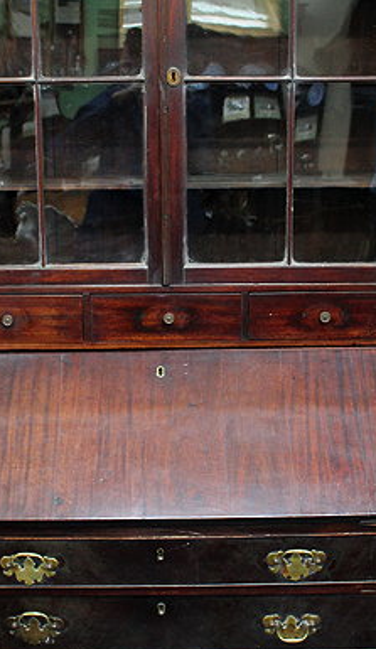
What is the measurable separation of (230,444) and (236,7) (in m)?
0.90

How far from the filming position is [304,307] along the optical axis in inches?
74.8

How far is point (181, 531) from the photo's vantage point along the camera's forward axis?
1731mm

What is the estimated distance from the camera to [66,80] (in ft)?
5.90

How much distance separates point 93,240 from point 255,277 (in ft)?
1.19

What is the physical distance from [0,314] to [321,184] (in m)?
0.75

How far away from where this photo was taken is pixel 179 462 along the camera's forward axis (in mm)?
1786

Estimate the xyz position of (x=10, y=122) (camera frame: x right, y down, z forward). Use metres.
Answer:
(-0.38, -0.43, 1.85)

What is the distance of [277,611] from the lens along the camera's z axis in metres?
1.78

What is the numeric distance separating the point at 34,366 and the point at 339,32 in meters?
0.96

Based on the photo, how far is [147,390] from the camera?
1.87m

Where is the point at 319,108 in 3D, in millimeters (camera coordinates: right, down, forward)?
(277, -454, 1867)

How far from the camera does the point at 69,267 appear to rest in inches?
73.8

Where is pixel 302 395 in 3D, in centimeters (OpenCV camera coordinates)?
(25, 15, 187)

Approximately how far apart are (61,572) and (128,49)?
108cm

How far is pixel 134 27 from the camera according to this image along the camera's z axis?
1809 millimetres

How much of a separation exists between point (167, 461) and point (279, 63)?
0.86 metres

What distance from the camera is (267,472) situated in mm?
1780
